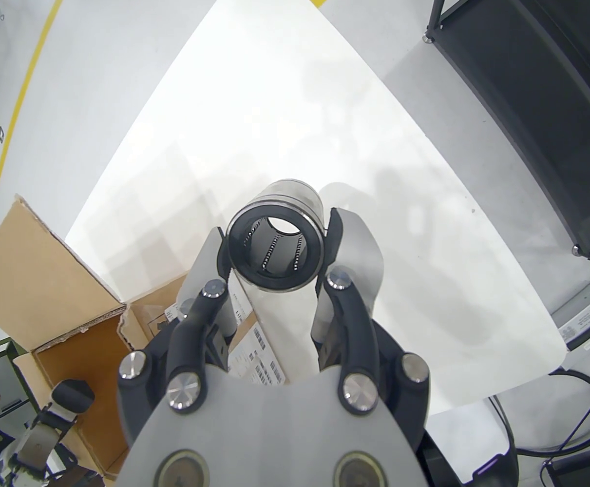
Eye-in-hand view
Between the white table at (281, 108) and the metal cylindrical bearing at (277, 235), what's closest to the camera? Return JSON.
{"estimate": "metal cylindrical bearing"}

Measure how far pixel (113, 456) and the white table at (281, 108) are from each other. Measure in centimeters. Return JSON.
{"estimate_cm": 62.2}

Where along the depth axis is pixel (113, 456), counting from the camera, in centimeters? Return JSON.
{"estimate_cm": 36.6}

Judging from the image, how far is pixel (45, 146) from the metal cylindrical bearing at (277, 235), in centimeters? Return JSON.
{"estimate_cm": 220.8}

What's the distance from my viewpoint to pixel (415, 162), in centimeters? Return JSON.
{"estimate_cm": 24.2}

